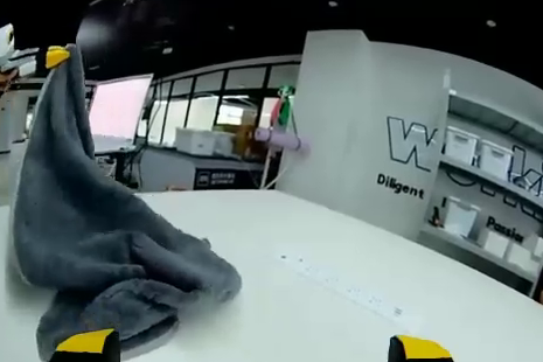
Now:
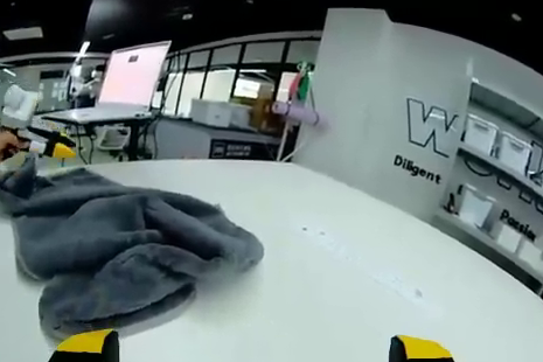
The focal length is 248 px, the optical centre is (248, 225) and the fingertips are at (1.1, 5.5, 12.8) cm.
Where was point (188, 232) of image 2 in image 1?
[169, 268]
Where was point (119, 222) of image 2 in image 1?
[107, 256]
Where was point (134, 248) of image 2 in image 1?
[121, 283]
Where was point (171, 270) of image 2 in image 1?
[155, 302]
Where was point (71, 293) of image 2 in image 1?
[65, 324]
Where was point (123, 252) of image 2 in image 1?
[111, 287]
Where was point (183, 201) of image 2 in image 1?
[166, 236]
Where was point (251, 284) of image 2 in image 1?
[231, 314]
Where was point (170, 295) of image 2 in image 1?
[155, 325]
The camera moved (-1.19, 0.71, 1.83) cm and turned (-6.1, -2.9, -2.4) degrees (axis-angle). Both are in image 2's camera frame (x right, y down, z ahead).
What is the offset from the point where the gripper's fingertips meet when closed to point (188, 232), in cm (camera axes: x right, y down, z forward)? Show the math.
Same point in image 1: (169, 268)
Lens distortion: small
Corrected for the turn = (169, 268) rotated by (6.1, 2.9, 2.4) degrees = (182, 238)
Shift in x = 182 - 188 = -6 px, too small to triangulate
Depth by eye ~ 23.0 cm
Right of the camera = (x - centre x) * depth / focal length = (188 - 248) * 23.0 / 248 = -5.6 cm
Down from the camera = (y - centre y) * depth / focal length = (232 - 225) * 23.0 / 248 = 0.6 cm
Offset = (right, down, depth) - fingertips = (-5.6, 0.6, 23.0) - (1.1, 5.5, 12.8) = (-6.7, -4.9, 10.2) cm
If I closed now, would that point be between the fingertips? no
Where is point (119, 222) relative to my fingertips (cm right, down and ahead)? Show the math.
Same point in image 1: (107, 256)
Lens distortion: too large to triangulate
Depth by eye ~ 24.7 cm
Right of the camera ~ -14.3 cm
Down from the camera ~ -0.3 cm
Offset = (right, down, depth) - fingertips = (-14.3, -0.3, 24.7) - (1.1, 5.5, 12.8) = (-15.4, -5.8, 11.9) cm
If I closed now, would that point be between the fingertips? no
